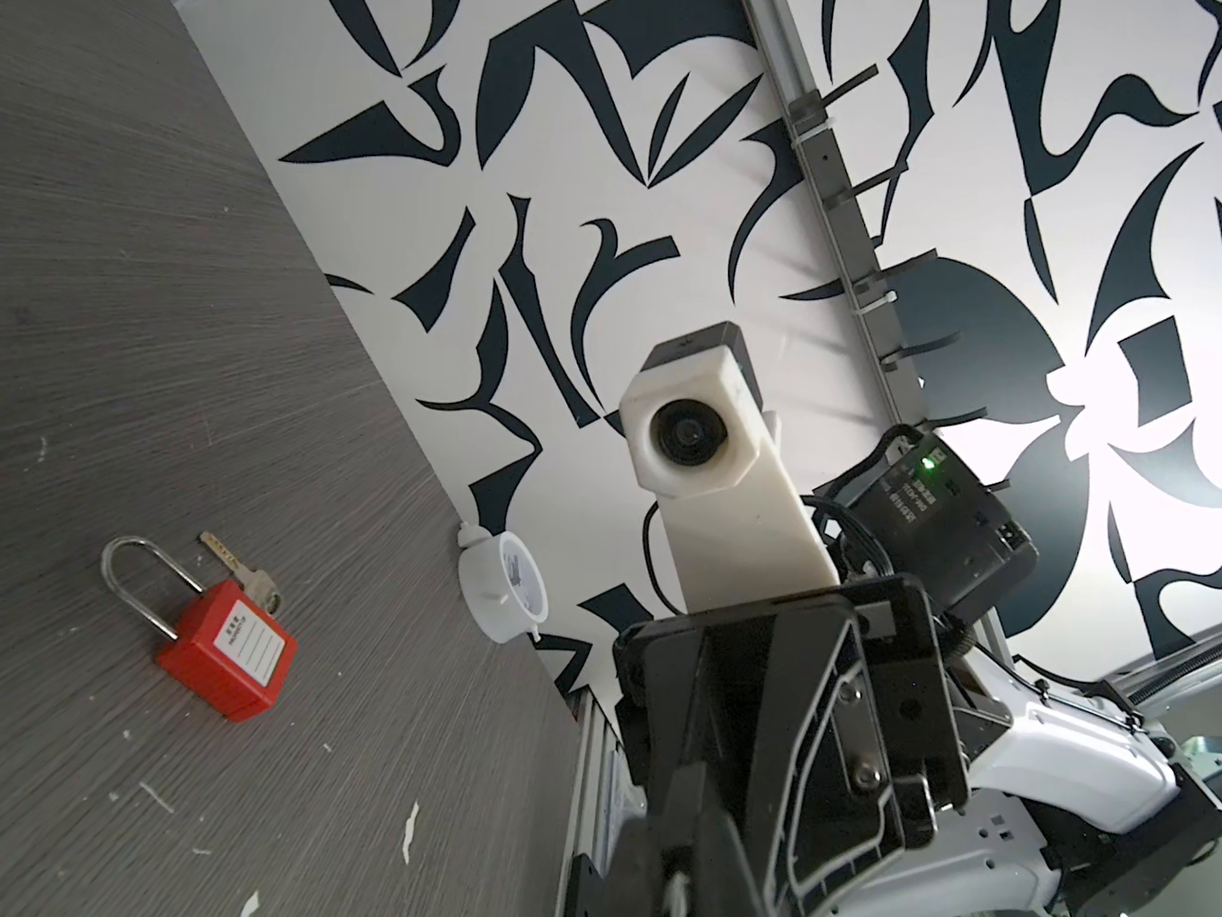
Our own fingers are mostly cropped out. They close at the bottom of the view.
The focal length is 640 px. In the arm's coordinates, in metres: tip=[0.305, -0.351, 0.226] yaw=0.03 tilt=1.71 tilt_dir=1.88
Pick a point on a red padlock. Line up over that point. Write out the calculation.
Red padlock: pixel (230, 649)
Spot straight below the gripper: below the image
Offset right in the image ≈ -0.053 m
Offset up in the image ≈ 0.179 m
Image right, in the arm's axes = (cos(yaw), sin(yaw)) = (cos(0.03), sin(0.03)) = (1.000, 0.030)
Image up, in the arm's axes = (-sin(yaw), cos(yaw)) = (-0.030, 1.000)
Move = offset right × image right + offset up × image up = -0.053 × (1.000, 0.030) + 0.179 × (-0.030, 1.000) = (-0.058, 0.177) m
Target = tip + move = (0.305, -0.351) + (-0.058, 0.177) = (0.247, -0.174) m
Distance to move = √((-0.058)² + 0.177²) = 0.186 m
Lined up before moving (within 0.02 m)? 0.186 ≥ 0.02, so no
